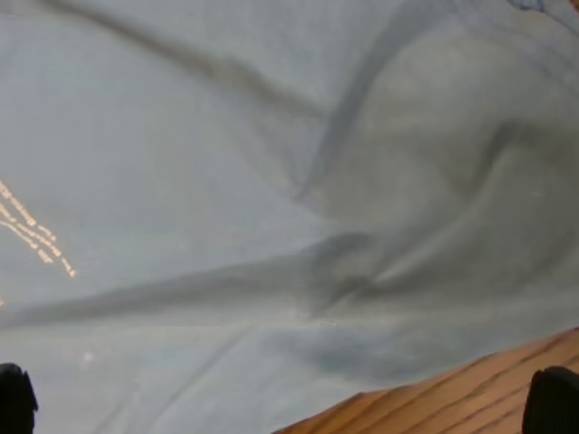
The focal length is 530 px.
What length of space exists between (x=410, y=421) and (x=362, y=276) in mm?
81

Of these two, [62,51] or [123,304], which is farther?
[123,304]

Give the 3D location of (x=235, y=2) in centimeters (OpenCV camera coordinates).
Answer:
(-2.3, -9.2, 22.4)

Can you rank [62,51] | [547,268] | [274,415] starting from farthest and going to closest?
[274,415] → [62,51] → [547,268]

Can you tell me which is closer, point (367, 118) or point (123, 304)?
point (367, 118)

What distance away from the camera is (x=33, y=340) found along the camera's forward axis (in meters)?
0.32

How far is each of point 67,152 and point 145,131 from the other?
1.94 inches

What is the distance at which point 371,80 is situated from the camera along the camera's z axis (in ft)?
0.72

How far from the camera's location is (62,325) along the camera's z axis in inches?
12.28

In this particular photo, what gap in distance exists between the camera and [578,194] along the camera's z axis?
0.21m

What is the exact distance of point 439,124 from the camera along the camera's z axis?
21.8 cm

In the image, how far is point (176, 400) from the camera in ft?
1.01

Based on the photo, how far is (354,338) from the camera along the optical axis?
0.26 m

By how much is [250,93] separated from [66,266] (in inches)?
5.92

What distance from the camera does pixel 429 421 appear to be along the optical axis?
10.41 inches

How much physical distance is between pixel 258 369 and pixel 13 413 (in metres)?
0.20

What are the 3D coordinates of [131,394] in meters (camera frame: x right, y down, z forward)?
(-0.094, 0.105, 0.315)

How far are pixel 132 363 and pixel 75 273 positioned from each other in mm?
61

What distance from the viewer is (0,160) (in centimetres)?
28.7

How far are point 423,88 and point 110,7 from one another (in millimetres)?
147

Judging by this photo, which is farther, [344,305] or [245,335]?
[245,335]

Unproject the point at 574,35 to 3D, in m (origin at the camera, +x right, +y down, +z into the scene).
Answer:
(0.106, -0.067, 0.194)

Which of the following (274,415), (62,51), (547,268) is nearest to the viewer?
(547,268)
